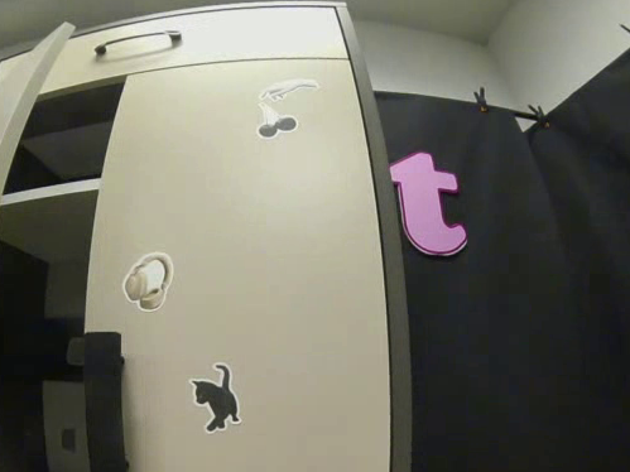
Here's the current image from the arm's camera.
Q: i need the depth for point 173,409
Answer in cm.
A: around 25.7 cm
Q: How far from the camera would you say point 173,383 is (cm)?
A: around 26.5 cm
Q: Taking point 147,467 as the reference, how far behind it is point 221,160 in depth (cm)?
A: around 10.4 cm
Q: How far apart are point 221,160 and point 243,280 in real space, point to point (cm)?
A: around 12.3 cm
Q: Next, the distance between point 239,312 and point 173,383. Answer in cm.
A: around 7.9 cm
Q: Judging from the image, how far is point 173,409 from point 364,448 (cm)?
A: around 14.8 cm
Q: For this image, determine the depth of point 364,448. Answer in cm.
A: around 25.9 cm
Q: the depth at point 239,312 (cm)?
A: around 29.0 cm
